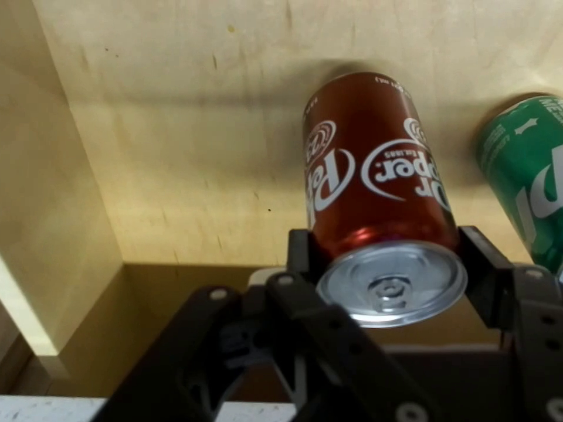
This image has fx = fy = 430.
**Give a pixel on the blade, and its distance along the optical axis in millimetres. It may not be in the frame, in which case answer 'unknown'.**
unknown

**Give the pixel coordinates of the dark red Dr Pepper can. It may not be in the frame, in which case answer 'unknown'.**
<375, 170>

